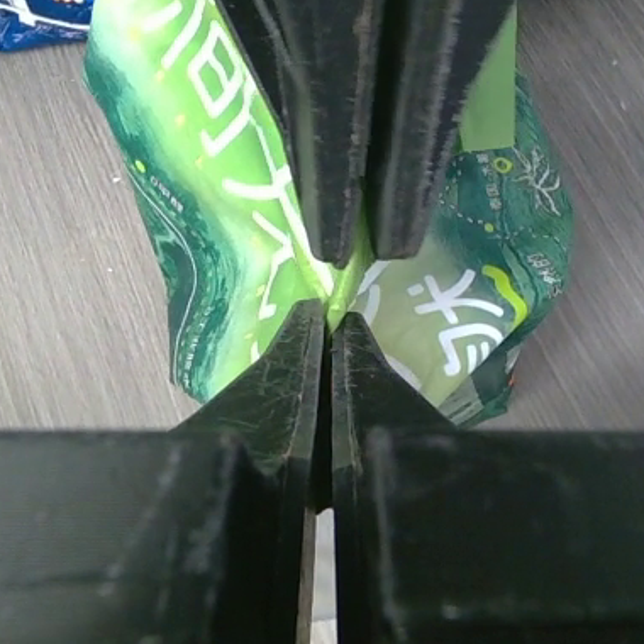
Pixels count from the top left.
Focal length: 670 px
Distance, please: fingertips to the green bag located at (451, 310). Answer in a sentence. The distance from the fingertips to the green bag is 3.6 cm.
